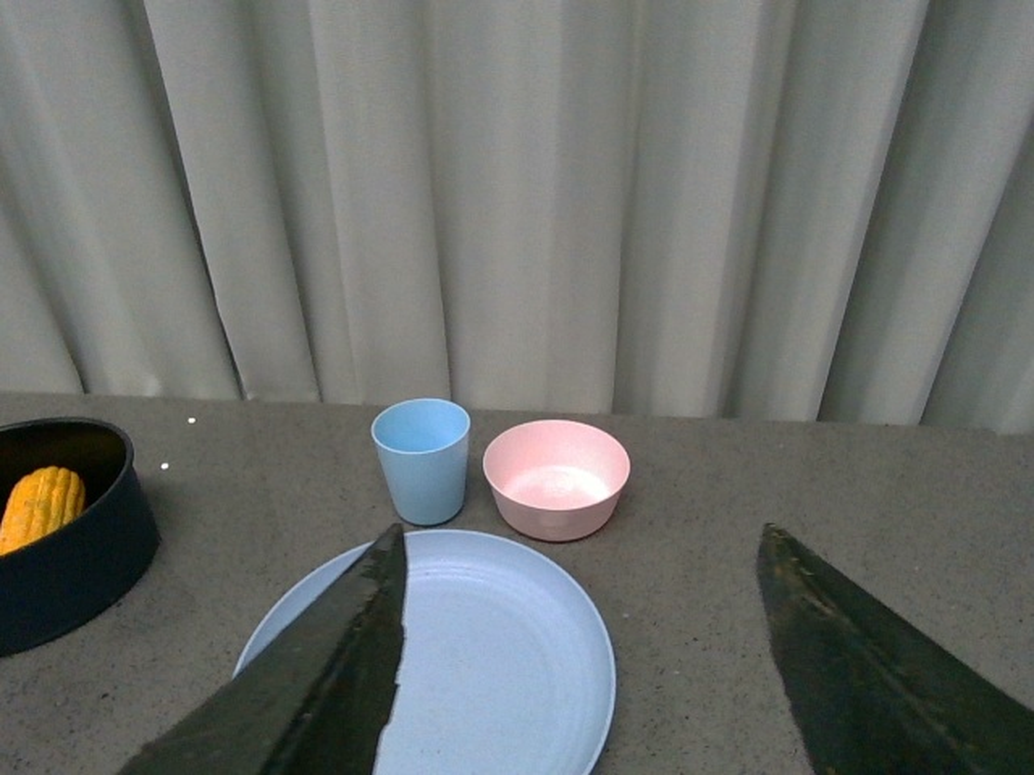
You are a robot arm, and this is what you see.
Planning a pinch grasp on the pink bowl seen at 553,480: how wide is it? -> Something like 114 millimetres.
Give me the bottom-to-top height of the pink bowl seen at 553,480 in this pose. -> It stands 45 millimetres high.
